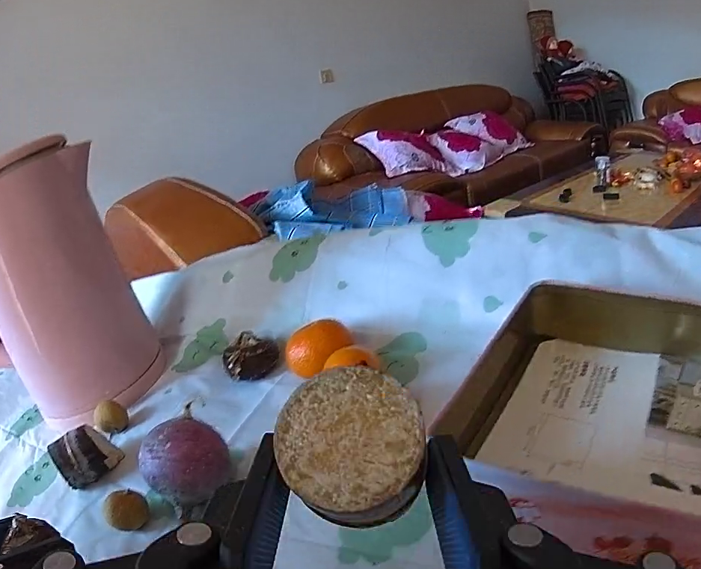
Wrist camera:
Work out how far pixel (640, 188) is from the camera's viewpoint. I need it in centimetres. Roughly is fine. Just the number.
150

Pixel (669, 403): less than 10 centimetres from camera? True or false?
false

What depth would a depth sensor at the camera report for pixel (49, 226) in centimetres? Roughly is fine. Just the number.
29

